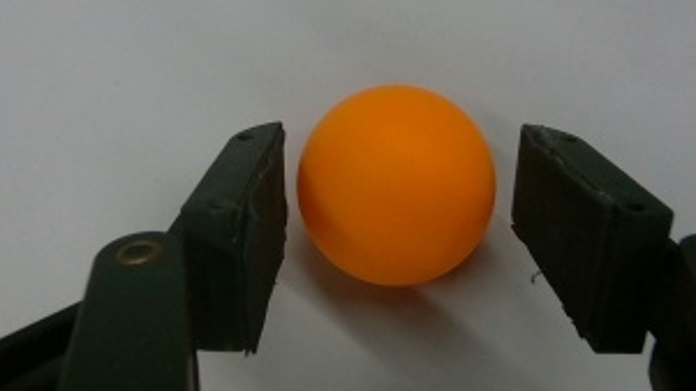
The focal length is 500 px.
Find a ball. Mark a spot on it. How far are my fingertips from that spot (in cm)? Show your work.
Where the fingertips would meet: pixel (397, 160), depth ~ 11.2 cm
Ball: pixel (396, 186), depth ~ 7.8 cm
Forward = object depth - fingertip depth = 7.8 - 11.2 = -3.4 cm
Right of the fingertips ~ -0.3 cm
Down from the fingertips ~ 0.2 cm
Distance = sqrt(forward**2 + right**2 + down**2) = sqrt((-3.4)**2 + (-0.3)**2 + 0.2**2) = 3.4 cm
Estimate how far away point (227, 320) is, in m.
0.069
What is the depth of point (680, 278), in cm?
6.3
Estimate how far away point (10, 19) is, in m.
0.133
